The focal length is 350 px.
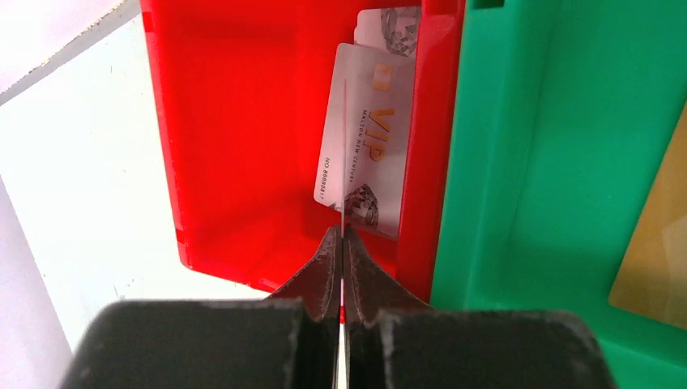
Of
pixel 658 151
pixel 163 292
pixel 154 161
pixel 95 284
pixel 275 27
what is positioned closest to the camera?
pixel 658 151

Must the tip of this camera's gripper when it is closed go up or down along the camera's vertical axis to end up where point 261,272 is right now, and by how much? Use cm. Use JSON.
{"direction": "down", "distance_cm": 2.4}

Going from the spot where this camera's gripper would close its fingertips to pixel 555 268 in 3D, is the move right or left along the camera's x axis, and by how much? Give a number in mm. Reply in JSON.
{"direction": "right", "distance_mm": 87}

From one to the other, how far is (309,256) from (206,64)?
0.349 ft

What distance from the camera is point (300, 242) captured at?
0.199 m

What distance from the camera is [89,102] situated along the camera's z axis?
1.129ft

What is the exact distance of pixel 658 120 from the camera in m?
0.113

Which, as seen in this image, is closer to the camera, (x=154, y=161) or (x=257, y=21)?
(x=257, y=21)

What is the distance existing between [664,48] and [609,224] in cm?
6.0

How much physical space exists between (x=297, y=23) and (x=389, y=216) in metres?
0.107

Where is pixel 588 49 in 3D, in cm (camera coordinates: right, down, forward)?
(8.1, -4.9, 11.6)

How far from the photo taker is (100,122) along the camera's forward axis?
0.342m

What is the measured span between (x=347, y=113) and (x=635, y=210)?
12.4 cm

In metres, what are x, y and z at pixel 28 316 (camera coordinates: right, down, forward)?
(-0.597, 0.229, 0.650)

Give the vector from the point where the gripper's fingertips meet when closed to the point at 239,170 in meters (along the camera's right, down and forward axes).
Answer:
(-0.050, -0.028, 0.019)

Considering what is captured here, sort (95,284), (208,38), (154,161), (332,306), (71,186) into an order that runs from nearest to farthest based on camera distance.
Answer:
(332,306) < (208,38) < (154,161) < (71,186) < (95,284)

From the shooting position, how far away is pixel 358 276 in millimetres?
91

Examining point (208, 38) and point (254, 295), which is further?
point (254, 295)

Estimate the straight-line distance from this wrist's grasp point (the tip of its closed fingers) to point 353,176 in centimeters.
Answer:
4.4

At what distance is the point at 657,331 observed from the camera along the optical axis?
0.405ft

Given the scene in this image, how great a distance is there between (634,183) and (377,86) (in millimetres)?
107

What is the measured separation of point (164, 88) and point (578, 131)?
0.155m

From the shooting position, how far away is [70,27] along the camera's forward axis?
1.063 ft

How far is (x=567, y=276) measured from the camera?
0.458 ft

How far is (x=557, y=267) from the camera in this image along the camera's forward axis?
141 mm

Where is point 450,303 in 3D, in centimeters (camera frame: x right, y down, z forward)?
(3.2, 3.4, 10.7)
